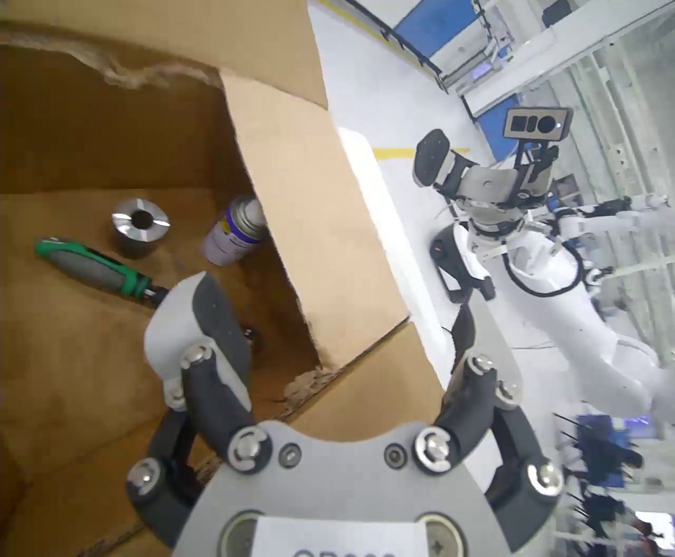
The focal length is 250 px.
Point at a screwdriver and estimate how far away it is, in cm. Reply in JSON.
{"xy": [92, 268], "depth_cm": 18.6}
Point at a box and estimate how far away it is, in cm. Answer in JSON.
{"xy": [296, 174], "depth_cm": 19.6}
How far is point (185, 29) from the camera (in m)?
0.151
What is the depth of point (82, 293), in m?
0.200
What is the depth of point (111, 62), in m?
0.131
